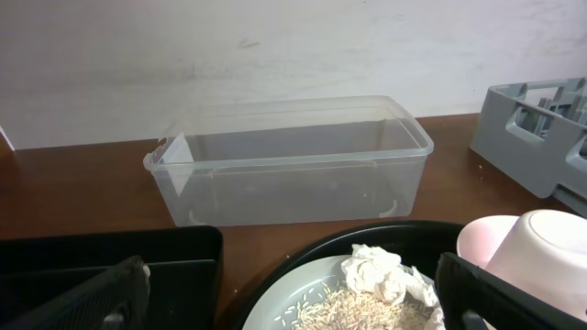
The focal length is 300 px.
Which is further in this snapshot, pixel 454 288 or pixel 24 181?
pixel 24 181

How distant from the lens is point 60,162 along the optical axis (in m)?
0.551

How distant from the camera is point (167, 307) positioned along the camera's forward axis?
27.5 centimetres

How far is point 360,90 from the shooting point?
1.976 ft

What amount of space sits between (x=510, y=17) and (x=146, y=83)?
0.700m

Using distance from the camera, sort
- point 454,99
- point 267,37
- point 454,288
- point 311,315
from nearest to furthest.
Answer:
point 454,288, point 311,315, point 267,37, point 454,99

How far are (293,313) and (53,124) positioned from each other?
625 mm

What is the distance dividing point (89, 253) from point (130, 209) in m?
0.104

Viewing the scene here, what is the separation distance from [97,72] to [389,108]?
527 mm

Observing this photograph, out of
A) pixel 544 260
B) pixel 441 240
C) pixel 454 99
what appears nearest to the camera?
pixel 544 260

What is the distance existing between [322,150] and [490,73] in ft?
1.321

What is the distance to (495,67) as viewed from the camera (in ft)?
1.958

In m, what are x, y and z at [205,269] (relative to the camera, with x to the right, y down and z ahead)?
(-0.094, 0.109, 0.311)

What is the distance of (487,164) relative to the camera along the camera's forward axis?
1.510 feet

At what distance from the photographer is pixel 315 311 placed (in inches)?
10.17

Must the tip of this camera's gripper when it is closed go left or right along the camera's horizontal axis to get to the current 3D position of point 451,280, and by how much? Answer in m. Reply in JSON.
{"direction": "right", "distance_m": 0.047}

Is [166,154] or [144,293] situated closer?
[144,293]

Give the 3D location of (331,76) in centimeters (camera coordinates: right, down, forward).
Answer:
(7.1, -17.5, 58.5)

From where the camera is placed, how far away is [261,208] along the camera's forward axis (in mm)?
352

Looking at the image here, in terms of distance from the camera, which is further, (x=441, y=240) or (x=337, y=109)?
(x=337, y=109)

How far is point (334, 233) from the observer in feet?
1.142

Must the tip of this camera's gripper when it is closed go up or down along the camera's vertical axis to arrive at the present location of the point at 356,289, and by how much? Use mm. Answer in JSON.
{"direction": "down", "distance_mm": 78}

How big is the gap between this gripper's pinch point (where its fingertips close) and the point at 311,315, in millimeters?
187

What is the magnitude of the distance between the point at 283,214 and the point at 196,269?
0.113 metres

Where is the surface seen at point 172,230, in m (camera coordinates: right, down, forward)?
(-0.126, 0.067, 0.306)

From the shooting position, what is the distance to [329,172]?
31.7 centimetres

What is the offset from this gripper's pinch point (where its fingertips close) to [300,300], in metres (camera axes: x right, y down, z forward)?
(0.006, 0.089, 0.176)
